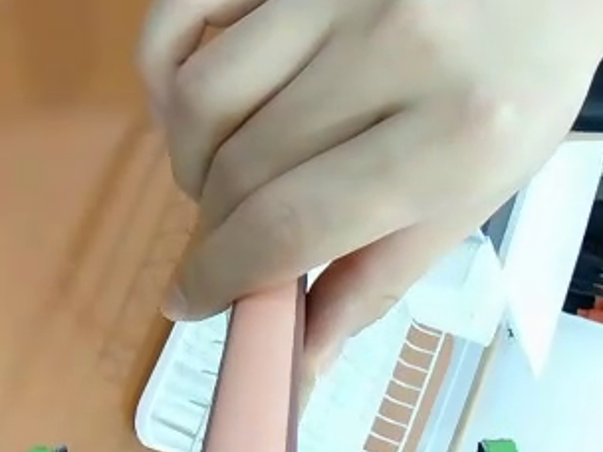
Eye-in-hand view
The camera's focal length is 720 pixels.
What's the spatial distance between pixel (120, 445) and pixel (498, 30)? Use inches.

17.3 inches

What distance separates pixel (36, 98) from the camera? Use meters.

0.404 meters

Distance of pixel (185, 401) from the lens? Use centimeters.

56.5 centimeters

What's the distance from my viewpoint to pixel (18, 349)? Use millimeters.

423 millimeters

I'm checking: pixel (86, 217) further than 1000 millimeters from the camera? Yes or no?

No

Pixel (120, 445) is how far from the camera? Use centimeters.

51.6 centimeters

